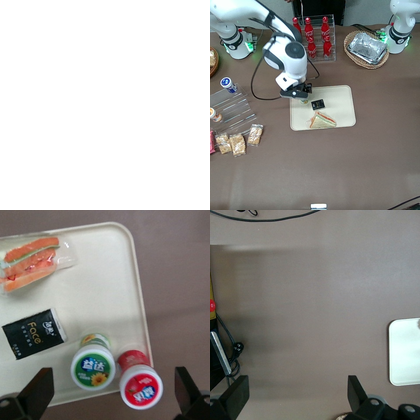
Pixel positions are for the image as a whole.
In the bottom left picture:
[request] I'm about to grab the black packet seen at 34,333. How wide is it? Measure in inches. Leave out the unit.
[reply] 2.9
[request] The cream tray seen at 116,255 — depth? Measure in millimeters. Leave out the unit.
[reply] 328
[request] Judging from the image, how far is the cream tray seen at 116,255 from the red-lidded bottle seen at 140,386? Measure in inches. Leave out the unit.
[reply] 7.7
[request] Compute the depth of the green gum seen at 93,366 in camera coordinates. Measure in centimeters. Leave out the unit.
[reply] 25.3
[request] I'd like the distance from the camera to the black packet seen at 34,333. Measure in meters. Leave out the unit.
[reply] 0.296
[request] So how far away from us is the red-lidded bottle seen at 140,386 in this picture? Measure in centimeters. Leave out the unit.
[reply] 26.5
